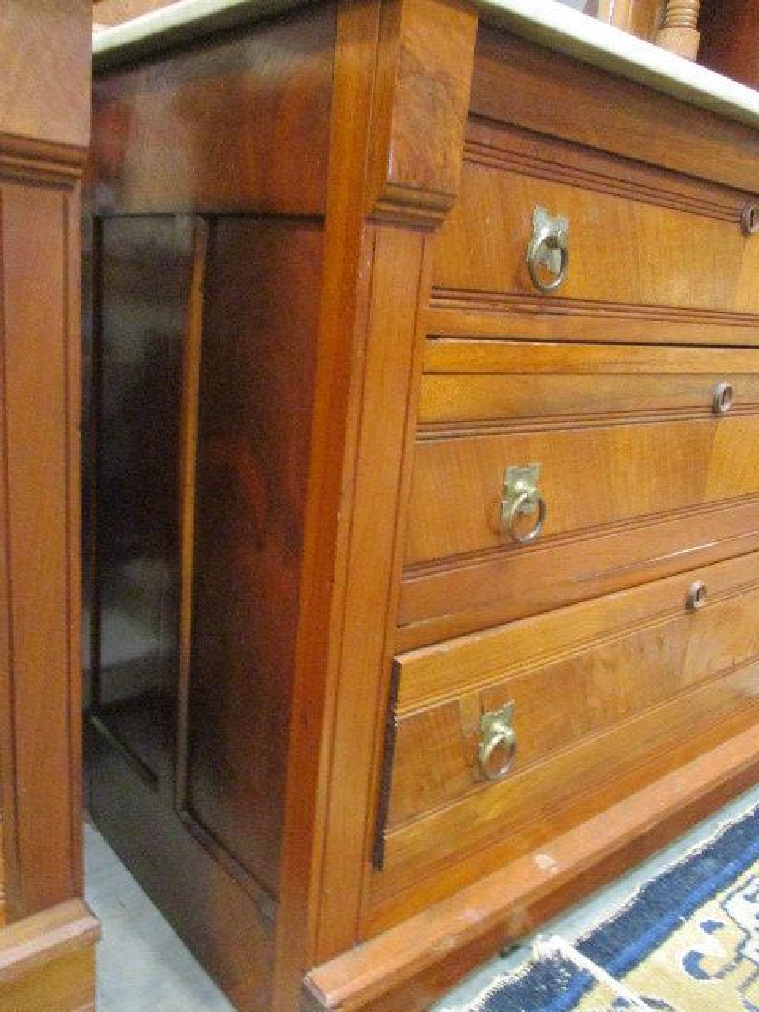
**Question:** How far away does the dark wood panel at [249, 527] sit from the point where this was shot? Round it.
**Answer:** 111 centimetres

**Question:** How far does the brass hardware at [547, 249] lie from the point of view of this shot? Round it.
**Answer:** 106 centimetres

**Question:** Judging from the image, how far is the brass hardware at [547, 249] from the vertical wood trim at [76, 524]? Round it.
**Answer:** 44 centimetres

